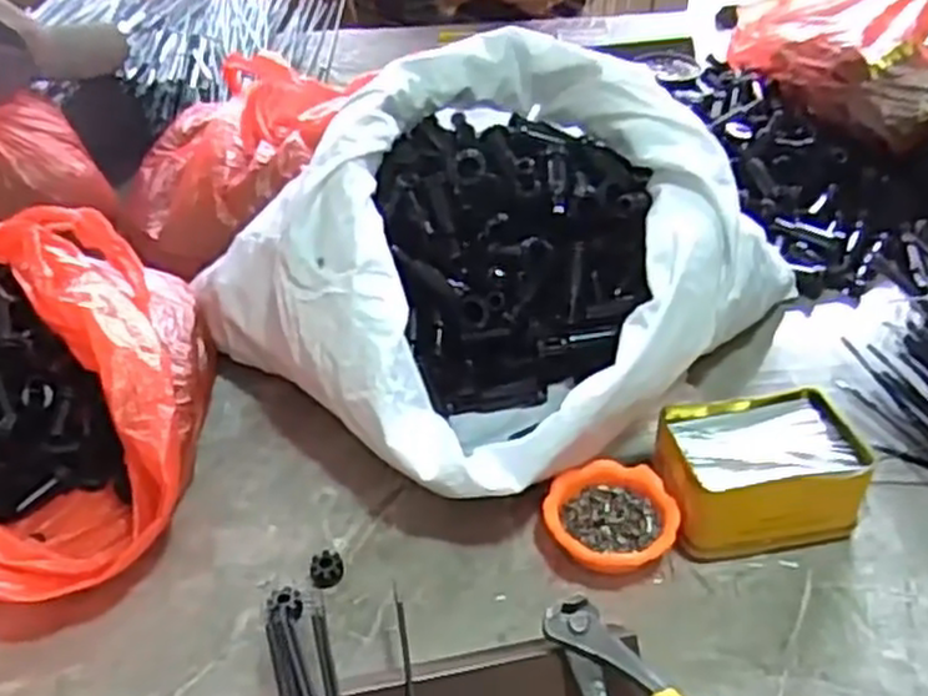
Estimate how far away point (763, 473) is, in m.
0.515
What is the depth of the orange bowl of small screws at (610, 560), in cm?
52.6
